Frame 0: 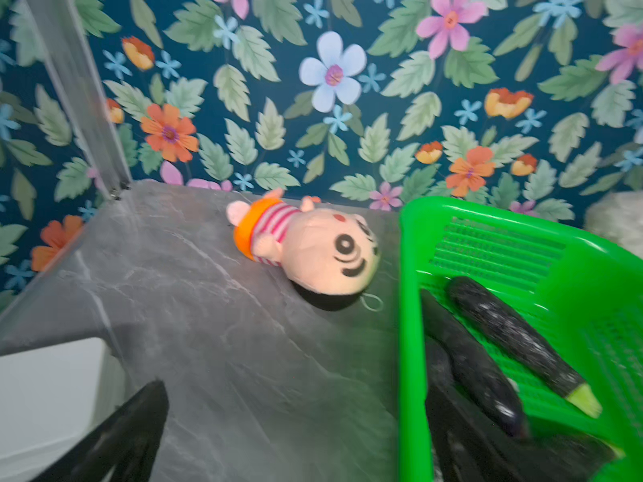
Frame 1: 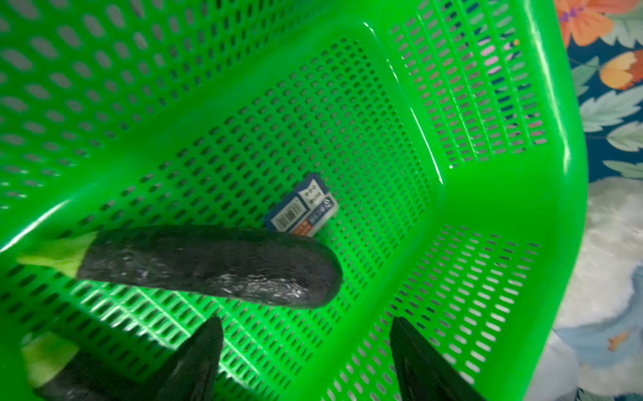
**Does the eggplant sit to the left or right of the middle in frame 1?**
Left

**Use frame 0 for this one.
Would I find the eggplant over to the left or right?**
Right

